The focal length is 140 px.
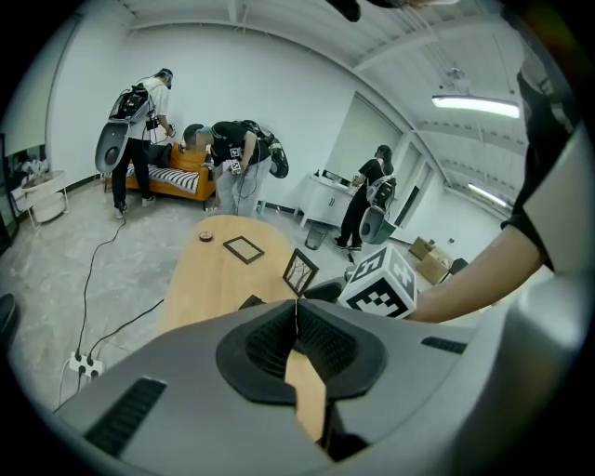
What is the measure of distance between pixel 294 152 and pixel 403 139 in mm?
2620

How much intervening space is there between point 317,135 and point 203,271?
2.403 m

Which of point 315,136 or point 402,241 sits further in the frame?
point 402,241

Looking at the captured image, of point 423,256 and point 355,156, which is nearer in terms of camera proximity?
point 355,156

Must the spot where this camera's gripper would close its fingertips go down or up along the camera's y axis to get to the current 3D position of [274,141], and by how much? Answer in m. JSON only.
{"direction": "up", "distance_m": 0.985}

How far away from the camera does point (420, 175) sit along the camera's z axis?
3.128m

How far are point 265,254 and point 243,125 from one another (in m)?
1.131

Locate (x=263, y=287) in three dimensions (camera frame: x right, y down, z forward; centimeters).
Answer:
(-11.5, 19.1, 48.4)

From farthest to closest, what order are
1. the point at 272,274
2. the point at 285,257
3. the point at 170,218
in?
the point at 170,218 → the point at 285,257 → the point at 272,274

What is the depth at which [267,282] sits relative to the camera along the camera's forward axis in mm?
513

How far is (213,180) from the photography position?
58.49 inches

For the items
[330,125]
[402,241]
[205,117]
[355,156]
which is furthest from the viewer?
[402,241]

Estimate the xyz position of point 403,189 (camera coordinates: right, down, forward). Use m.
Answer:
(2.970, -1.264, 3.188)

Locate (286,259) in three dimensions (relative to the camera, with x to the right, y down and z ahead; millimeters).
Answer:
(-42, 119, 667)

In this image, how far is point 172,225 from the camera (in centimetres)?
113.7

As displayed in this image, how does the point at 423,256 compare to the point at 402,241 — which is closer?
the point at 423,256

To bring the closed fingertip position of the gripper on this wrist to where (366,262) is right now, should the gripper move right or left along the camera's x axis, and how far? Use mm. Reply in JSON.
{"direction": "right", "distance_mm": 93}

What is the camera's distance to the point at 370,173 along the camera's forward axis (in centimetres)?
160.0

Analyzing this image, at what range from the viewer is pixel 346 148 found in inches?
88.78

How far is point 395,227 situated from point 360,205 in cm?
165.3

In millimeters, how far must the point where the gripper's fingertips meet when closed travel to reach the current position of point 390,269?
96

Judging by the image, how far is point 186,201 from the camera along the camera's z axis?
1.575 meters

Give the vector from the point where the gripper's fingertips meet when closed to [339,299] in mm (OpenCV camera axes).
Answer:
(44, 22, 42)

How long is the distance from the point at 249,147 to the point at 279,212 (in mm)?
1426

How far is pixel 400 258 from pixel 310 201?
1.958 meters

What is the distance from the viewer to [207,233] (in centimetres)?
58.7

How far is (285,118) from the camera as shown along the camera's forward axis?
5.619ft
